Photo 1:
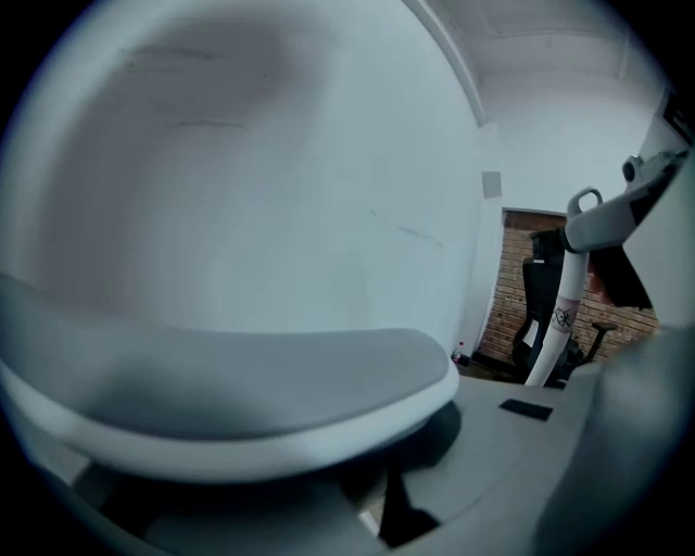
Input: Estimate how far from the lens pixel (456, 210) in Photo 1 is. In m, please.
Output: 0.560 metres
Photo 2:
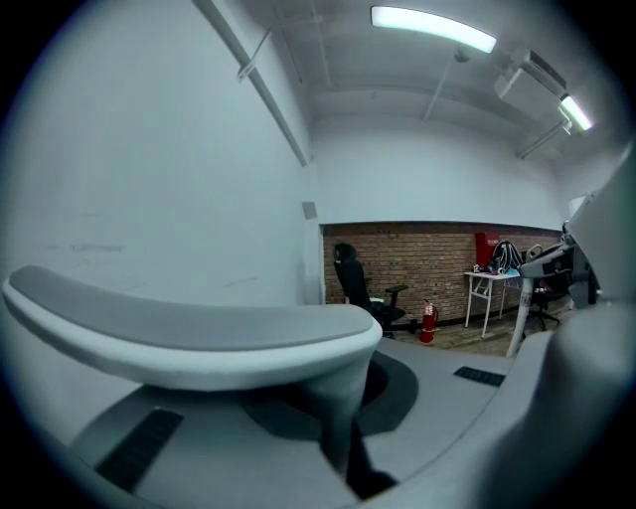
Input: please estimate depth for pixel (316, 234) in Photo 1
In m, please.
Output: 0.197 metres
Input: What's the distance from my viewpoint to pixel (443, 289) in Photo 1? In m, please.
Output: 0.587 metres
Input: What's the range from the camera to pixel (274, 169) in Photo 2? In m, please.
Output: 1.004 metres
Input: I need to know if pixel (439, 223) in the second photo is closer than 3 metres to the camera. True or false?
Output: true
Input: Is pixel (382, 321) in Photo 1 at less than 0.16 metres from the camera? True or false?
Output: false
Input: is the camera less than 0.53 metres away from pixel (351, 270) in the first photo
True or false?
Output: true
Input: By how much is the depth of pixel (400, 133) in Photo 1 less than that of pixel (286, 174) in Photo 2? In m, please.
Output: 0.956 metres
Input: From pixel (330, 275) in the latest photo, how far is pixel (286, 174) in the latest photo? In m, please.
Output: 1.292 metres
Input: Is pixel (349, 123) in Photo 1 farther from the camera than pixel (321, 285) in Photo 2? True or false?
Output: false
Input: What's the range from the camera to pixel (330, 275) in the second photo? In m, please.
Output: 1.927 metres
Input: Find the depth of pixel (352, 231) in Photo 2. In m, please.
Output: 1.880 metres
